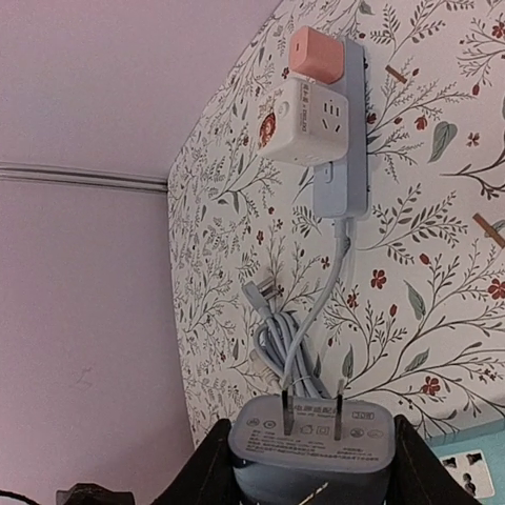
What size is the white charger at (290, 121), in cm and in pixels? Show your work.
Real size ~ 7.1 cm
Endpoints: (259, 121), (347, 121)
Size in pixels = 347 - 259 = 88 px
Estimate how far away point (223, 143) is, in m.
0.556
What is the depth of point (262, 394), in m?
0.427
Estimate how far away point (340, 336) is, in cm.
32.2
